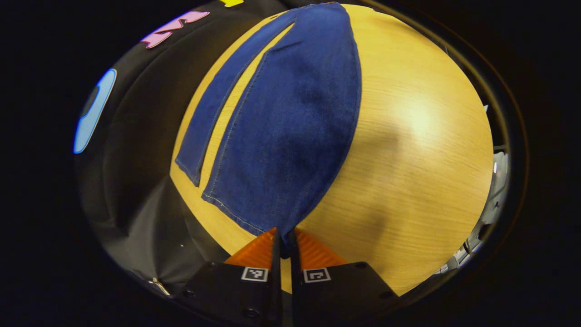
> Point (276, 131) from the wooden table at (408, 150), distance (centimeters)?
12.3 cm
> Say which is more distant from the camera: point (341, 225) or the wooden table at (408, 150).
point (341, 225)
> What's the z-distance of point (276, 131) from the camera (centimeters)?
14.4 cm
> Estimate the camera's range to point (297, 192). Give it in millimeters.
127 mm
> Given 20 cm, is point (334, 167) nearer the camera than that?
yes
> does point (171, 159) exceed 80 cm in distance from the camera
no
